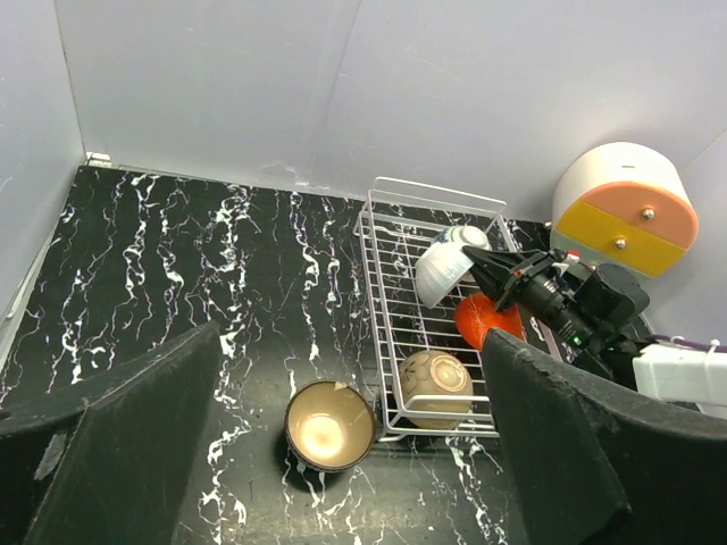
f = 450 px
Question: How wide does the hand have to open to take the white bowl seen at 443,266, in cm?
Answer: Best guess: 10.1 centimetres.

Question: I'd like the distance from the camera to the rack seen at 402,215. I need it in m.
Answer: The depth is 0.922 metres.

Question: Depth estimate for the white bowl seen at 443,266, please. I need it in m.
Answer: It's about 0.654 metres away.

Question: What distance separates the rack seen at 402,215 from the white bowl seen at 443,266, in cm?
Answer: Around 29.2 centimetres, point to point.

